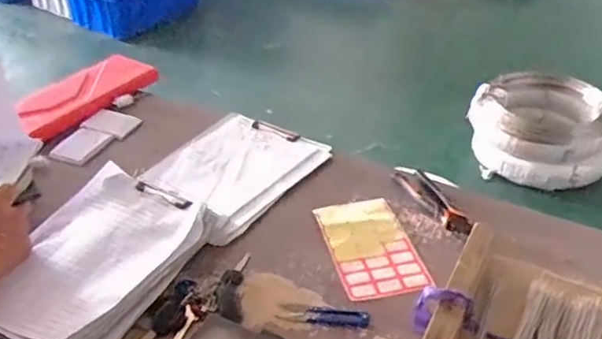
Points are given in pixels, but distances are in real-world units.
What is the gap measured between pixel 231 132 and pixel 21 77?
171.9cm

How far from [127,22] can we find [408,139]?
4.245 feet

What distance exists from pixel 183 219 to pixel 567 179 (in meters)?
1.459

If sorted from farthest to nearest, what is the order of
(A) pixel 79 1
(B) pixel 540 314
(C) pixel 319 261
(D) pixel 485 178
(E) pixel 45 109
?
(A) pixel 79 1, (D) pixel 485 178, (E) pixel 45 109, (C) pixel 319 261, (B) pixel 540 314

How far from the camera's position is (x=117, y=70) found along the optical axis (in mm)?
1185

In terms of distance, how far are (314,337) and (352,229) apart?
0.642 feet

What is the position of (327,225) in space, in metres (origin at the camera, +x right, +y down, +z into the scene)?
(0.038, 0.081, 0.863)

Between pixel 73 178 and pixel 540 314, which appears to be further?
pixel 73 178

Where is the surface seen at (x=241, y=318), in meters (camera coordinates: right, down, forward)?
(-0.072, 0.182, 0.728)

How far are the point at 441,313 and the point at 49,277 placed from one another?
476 mm

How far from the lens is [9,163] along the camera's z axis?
2.842 ft

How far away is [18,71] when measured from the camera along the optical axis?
2403 mm

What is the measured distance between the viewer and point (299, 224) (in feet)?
2.876

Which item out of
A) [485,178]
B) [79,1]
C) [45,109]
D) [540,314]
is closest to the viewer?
[540,314]

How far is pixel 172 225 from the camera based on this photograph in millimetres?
808

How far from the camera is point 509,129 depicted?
1880 mm

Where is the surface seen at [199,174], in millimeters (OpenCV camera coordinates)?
(-164, 9, 976)

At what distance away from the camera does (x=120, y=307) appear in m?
0.696

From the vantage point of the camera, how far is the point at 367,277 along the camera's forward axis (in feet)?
2.606

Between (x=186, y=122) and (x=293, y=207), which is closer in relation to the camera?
(x=293, y=207)

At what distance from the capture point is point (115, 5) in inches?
100.82

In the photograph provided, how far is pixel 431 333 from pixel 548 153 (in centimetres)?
136.4

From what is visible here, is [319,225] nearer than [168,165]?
Yes
